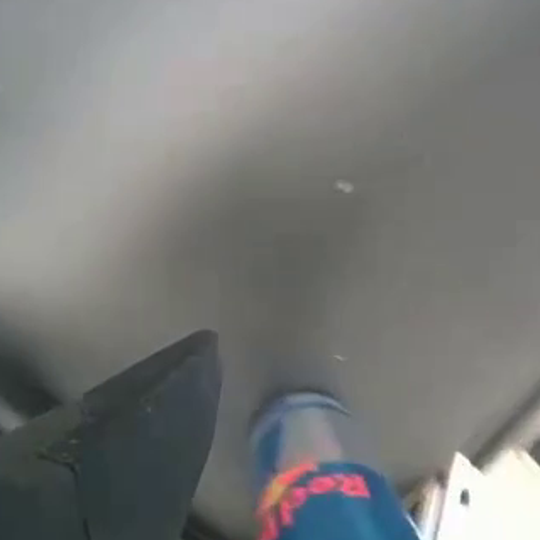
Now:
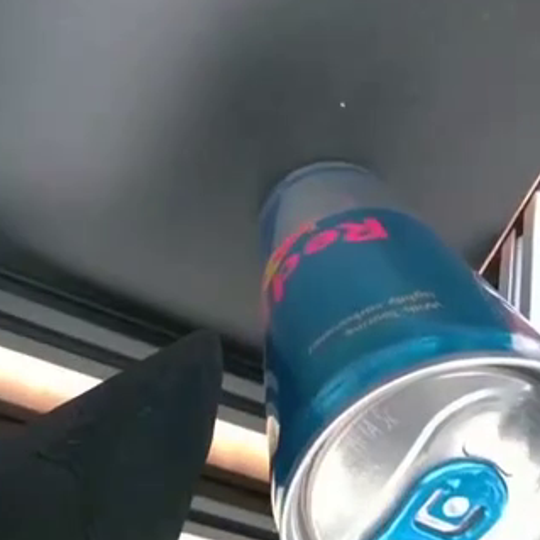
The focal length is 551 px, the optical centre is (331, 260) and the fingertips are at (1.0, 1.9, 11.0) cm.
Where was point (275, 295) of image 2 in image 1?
[282, 520]
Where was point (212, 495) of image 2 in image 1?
out of view
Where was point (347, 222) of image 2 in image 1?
[341, 474]
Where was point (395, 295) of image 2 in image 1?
out of view
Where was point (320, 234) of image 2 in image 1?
[322, 478]
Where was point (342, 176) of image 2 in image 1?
[331, 416]
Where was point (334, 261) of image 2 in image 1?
[333, 508]
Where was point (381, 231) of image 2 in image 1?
[365, 489]
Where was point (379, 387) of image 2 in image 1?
out of view
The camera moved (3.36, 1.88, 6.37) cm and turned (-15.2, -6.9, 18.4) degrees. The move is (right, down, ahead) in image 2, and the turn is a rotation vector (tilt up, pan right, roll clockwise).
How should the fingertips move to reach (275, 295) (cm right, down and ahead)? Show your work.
In image 1: (282, 520)
Lens distortion: small
Corrected for the turn = (282, 520) rotated by (15.2, 6.9, -18.4) degrees = (405, 352)
Disparity in x = 405 - 275 = 130 px
Pixels from centre = 405 - 331 = 74 px
Depth = (focal length * move right - pixels from centre * move ahead) / disparity = (551 * 3.36 - 74 * 6.37) / 130 = (1851.36 - 471.38) / 130 = 1379.98 / 130 = 10.6 cm
Right of the camera = (x - centre x) * depth / focal length = (275 - 331) * 10.6 / 551 = -1.1 cm
Down from the camera = (y - centre y) * depth / focal length = (295 - 260) * 10.6 / 551 = 0.7 cm
From the fingertips = (right, down, depth) - fingertips = (-1.1, 0.7, 10.6) - (1.0, 1.9, 11.0) = (-2.1, -1.2, -0.4) cm
Between the fingers? maybe
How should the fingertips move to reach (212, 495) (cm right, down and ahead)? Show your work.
In image 1: out of view, so can't triangulate
Depth ~ 21.7 cm
Right of the camera = (x - centre x) * depth / focal length = (212 - 331) * 21.7 / 551 = -4.7 cm
Down from the camera = (y - centre y) * depth / focal length = (495 - 260) * 21.7 / 551 = 9.3 cm
From the fingertips = (right, down, depth) - fingertips = (-4.7, 9.3, 21.7) - (1.0, 1.9, 11.0) = (-5.7, 7.4, 10.7) cm
Between the fingers? no
